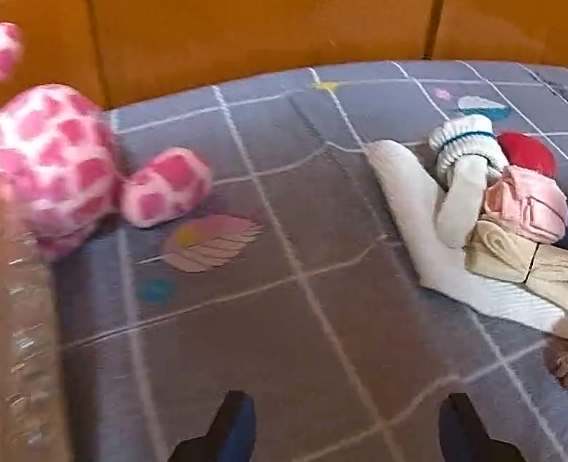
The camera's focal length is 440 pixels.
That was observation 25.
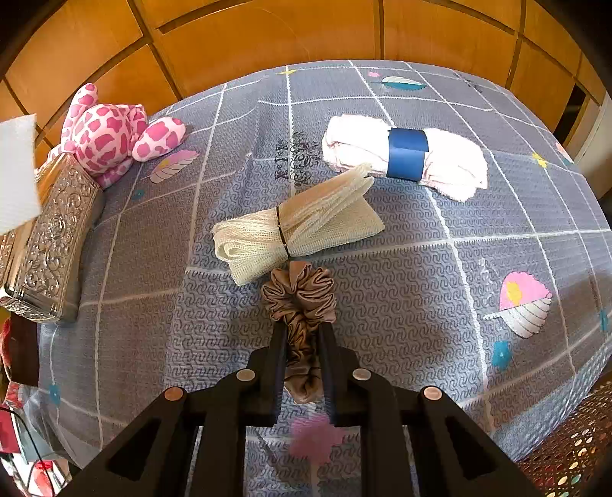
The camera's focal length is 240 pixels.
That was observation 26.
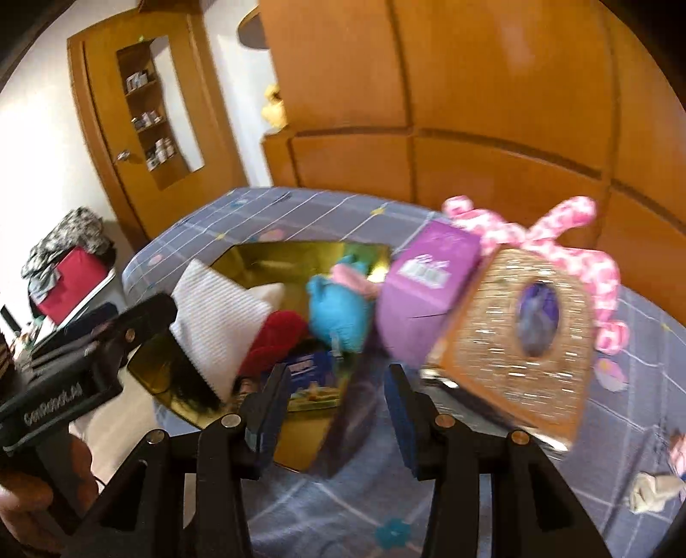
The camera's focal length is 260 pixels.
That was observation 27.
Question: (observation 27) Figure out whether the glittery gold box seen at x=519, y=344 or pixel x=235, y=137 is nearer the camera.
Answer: The glittery gold box seen at x=519, y=344.

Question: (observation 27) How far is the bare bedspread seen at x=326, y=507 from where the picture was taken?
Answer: Approx. 17.1 cm.

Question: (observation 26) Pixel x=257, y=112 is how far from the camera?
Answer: Approx. 23.4 cm.

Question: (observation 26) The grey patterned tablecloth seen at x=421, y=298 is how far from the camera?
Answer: Approx. 12.8 cm.

